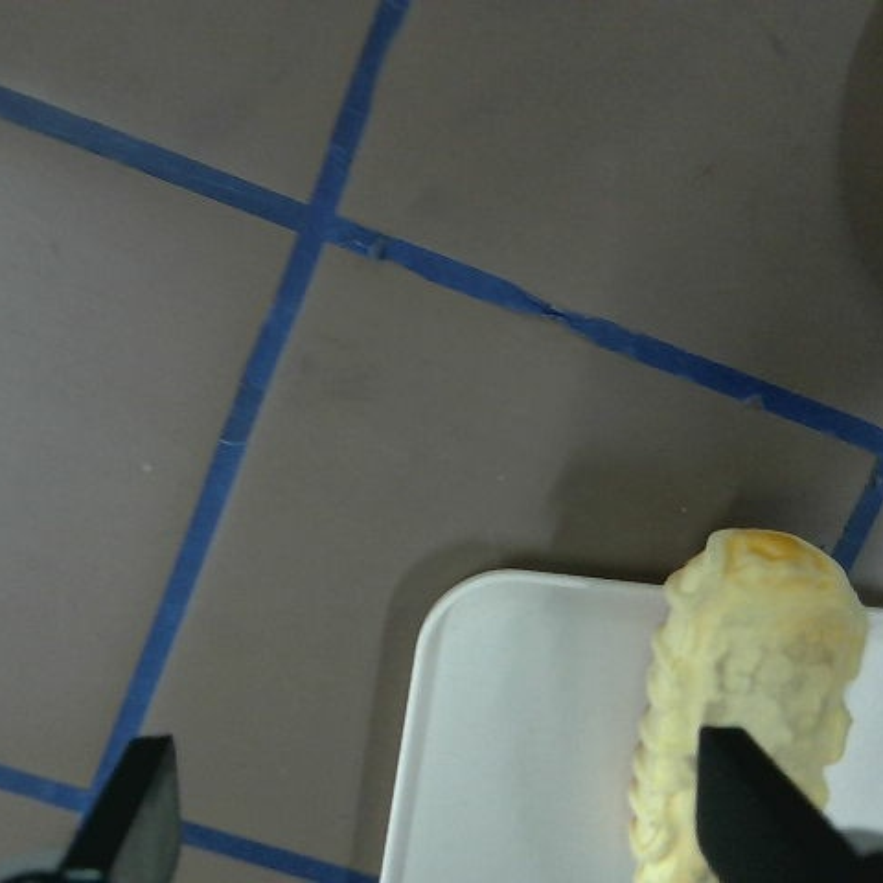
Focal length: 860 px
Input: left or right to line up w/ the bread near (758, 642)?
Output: The answer is right.
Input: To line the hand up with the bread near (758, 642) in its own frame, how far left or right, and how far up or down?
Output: Move 116 millimetres to the right and 22 millimetres down.
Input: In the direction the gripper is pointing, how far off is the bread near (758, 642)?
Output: About 119 millimetres.
